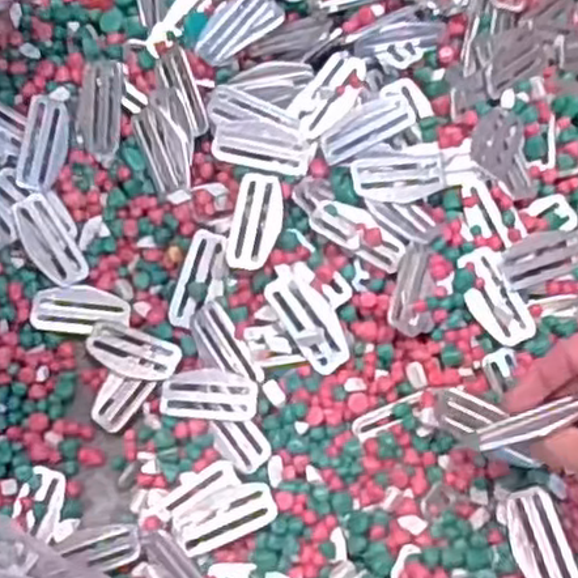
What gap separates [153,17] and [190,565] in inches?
14.10

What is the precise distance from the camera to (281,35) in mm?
569

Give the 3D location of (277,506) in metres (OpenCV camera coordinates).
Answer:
(-0.006, 0.120, 0.478)

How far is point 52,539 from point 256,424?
131 millimetres

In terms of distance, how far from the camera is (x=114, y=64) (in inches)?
22.15

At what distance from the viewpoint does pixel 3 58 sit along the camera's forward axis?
0.555 metres

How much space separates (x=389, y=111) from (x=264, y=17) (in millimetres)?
107

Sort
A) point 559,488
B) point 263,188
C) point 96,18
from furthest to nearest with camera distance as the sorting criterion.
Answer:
point 96,18 → point 263,188 → point 559,488

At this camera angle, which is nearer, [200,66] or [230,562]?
[230,562]

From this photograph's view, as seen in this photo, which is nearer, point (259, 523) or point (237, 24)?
point (259, 523)

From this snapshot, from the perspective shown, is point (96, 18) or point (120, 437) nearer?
point (120, 437)

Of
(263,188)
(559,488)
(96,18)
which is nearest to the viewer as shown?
(559,488)

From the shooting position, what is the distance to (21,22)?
0.570 metres

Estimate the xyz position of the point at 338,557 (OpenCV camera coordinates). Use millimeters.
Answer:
(26, 144, 469)

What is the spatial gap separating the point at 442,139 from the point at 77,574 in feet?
1.093

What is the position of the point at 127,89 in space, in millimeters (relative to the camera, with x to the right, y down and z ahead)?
(-105, -130, 560)

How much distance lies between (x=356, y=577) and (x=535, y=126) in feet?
0.973

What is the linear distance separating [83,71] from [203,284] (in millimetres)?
164

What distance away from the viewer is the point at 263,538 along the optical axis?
47.8 centimetres

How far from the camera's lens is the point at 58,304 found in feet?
1.763

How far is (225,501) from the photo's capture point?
1.609 ft

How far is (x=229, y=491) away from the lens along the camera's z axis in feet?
1.611

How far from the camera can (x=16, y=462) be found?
50.9cm
